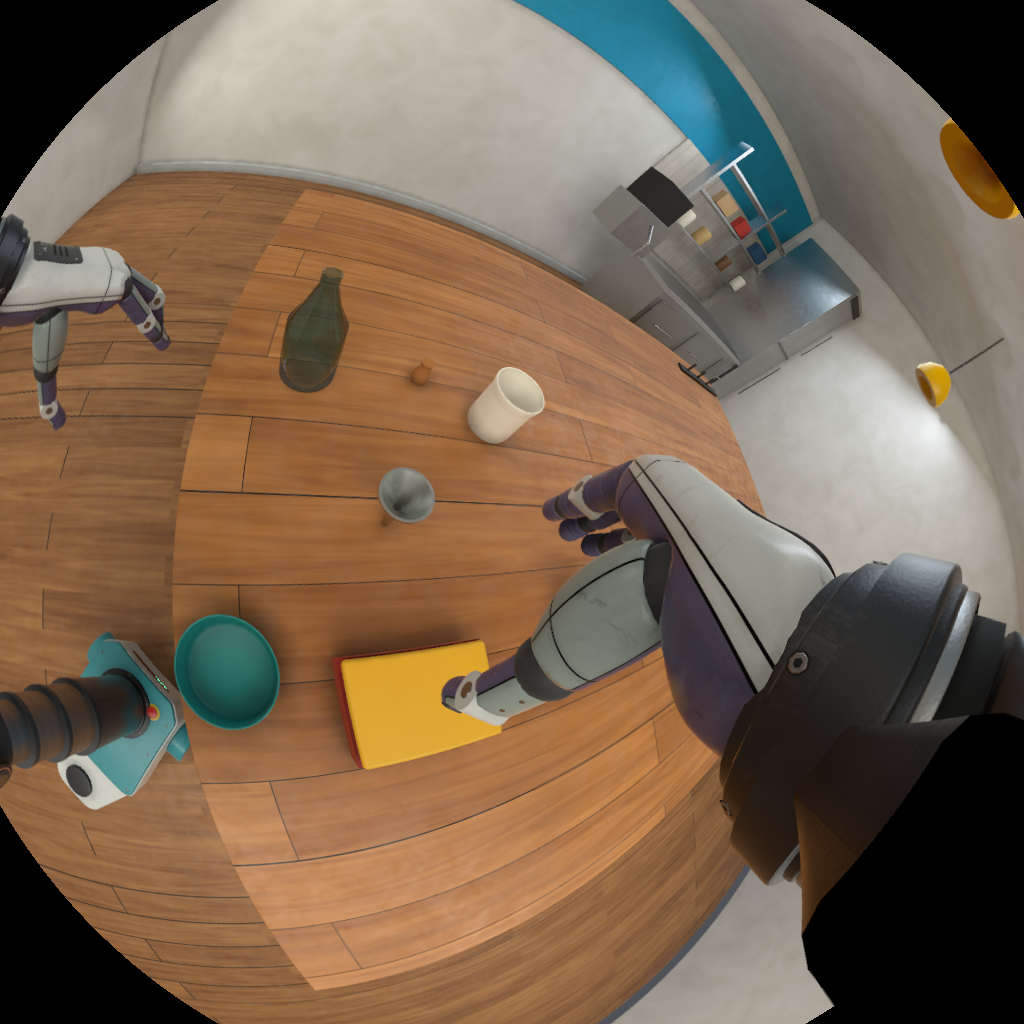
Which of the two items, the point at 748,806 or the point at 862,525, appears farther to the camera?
the point at 862,525

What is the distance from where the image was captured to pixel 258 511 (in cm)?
40.6

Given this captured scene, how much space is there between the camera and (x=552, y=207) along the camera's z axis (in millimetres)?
2691

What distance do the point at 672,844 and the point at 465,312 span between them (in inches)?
123.00

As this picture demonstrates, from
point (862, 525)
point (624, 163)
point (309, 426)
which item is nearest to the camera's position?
point (309, 426)

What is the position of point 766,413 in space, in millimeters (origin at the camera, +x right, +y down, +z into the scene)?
(3172, -1228, 3529)

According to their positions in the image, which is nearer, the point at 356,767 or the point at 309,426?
the point at 356,767

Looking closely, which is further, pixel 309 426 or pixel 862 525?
pixel 862 525

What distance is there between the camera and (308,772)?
0.316 metres

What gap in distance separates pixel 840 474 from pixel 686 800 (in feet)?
11.947

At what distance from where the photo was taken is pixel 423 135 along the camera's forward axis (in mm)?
1724

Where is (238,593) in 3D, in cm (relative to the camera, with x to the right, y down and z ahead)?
(-35.2, 10.5, 35.5)

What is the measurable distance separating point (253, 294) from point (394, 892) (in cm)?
106.8

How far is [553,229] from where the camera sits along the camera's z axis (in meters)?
2.967

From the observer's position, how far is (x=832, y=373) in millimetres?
2743

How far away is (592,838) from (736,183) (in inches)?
205.01

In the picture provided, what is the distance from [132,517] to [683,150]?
4855 millimetres

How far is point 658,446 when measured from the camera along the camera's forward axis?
1167 mm

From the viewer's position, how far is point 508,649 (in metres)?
0.558

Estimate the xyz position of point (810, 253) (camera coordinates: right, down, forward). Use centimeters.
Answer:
(348.7, -301.9, 229.1)

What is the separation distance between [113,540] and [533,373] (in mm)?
1517

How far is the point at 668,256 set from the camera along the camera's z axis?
131.10 inches

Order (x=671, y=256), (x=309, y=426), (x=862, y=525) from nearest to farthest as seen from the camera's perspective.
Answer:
(x=309, y=426), (x=862, y=525), (x=671, y=256)
